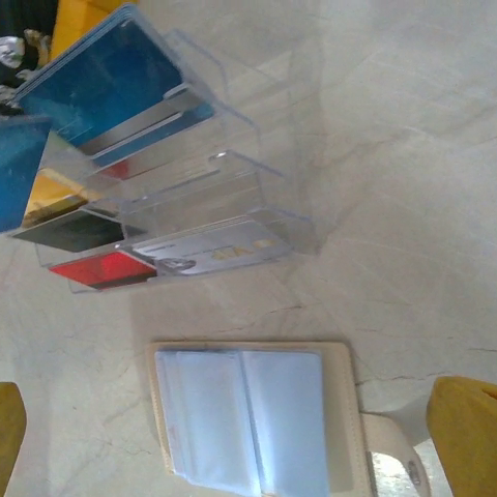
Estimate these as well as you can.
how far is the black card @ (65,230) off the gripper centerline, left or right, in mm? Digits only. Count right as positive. -103
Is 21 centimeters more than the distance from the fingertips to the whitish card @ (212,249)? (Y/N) Y
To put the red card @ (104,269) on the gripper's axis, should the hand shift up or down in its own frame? down
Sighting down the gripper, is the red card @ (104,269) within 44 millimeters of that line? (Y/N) N
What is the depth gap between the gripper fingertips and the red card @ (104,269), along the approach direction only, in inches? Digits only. 7.4
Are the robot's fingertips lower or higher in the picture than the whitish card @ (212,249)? lower
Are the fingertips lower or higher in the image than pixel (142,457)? higher
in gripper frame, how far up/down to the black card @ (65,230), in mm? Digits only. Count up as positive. -35
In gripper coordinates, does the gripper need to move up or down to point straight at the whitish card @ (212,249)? down
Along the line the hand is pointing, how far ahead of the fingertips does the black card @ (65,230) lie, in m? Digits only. 0.179
